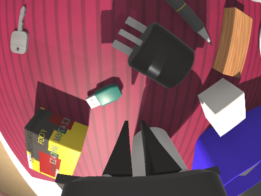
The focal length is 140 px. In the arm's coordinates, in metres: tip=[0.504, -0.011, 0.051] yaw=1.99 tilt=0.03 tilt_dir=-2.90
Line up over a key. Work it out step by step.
Key: at (19, 36)
Where the gripper would land: (132, 104)
Offset right in the picture: about -0.114 m
Offset up in the picture: about 0.081 m
Picture right, in the arm's axes = (cos(yaw), sin(yaw)) = (cos(1.99), sin(1.99)) = (-0.407, 0.913)
Picture up, in the arm's axes = (-sin(yaw), cos(yaw)) = (-0.913, -0.407)
Move = offset right * picture right + offset up * picture up = -0.114 * (-0.407, 0.913) + 0.081 * (-0.913, -0.407) = (-0.028, -0.137) m
New position = tip + move = (0.504, -0.011) + (-0.028, -0.137) = (0.476, -0.148) m
Length of the move = sqrt((-0.028)^2 + (-0.137)^2) = 0.140 m
Lined up before the move (within 0.02 m)? 0.140 >= 0.02, so no
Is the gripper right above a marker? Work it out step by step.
Marker: at (190, 18)
Where the gripper would land: (132, 104)
Offset right in the picture: about 0.048 m
Offset up in the picture: about 0.089 m
Picture right, in the arm's axes = (cos(yaw), sin(yaw)) = (cos(1.99), sin(1.99)) = (-0.407, 0.913)
Picture up, in the arm's axes = (-sin(yaw), cos(yaw)) = (-0.913, -0.407)
Move = offset right * picture right + offset up * picture up = 0.048 * (-0.407, 0.913) + 0.089 * (-0.913, -0.407) = (-0.101, 0.008) m
New position = tip + move = (0.504, -0.011) + (-0.101, 0.008) = (0.403, -0.003) m
Length of the move = sqrt((-0.101)^2 + 0.008^2) = 0.101 m
Lined up (within 0.02 m)? 0.101 >= 0.02, so no
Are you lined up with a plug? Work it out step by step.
Plug: at (104, 96)
Where the gripper would land: (132, 104)
Offset right in the picture: about -0.026 m
Offset up in the picture: about 0.015 m
Picture right, in the arm's axes = (cos(yaw), sin(yaw)) = (cos(1.99), sin(1.99)) = (-0.407, 0.913)
Picture up, in the arm's axes = (-sin(yaw), cos(yaw)) = (-0.913, -0.407)
Move = offset right * picture right + offset up * picture up = -0.026 * (-0.407, 0.913) + 0.015 * (-0.913, -0.407) = (-0.003, -0.030) m
New position = tip + move = (0.504, -0.011) + (-0.003, -0.030) = (0.501, -0.041) m
Length of the move = sqrt((-0.003)^2 + (-0.030)^2) = 0.030 m
Lined up (within 0.02 m)? 0.030 >= 0.02, so no
